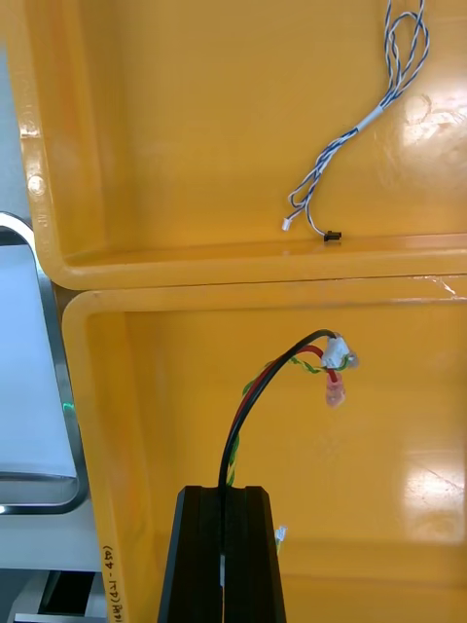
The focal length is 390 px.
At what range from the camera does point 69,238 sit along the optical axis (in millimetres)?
249

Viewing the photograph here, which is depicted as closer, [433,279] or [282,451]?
[433,279]

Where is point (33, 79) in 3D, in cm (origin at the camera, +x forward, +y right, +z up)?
(21.6, -10.9, 13.2)

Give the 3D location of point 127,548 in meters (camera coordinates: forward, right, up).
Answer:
(0.301, -0.077, -0.188)

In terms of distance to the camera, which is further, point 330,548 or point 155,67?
point 330,548

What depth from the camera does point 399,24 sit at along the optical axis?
0.246 metres

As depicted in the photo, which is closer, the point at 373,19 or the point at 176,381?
the point at 373,19

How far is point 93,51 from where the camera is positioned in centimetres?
26.9

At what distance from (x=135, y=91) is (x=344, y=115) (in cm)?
14.9

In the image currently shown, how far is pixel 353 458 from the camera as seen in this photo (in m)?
0.321

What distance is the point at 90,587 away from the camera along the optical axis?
0.657 m

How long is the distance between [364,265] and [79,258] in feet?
0.591

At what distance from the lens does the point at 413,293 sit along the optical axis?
22.3 cm

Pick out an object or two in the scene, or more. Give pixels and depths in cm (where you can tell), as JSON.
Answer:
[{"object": "black cable", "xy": [255, 395]}, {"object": "yellow bin", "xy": [118, 409], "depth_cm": 29.3}]

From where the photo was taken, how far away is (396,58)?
0.250 meters

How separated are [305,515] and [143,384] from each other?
18.4cm

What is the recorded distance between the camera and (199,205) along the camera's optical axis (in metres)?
0.287

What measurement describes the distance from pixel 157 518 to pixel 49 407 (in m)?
0.142
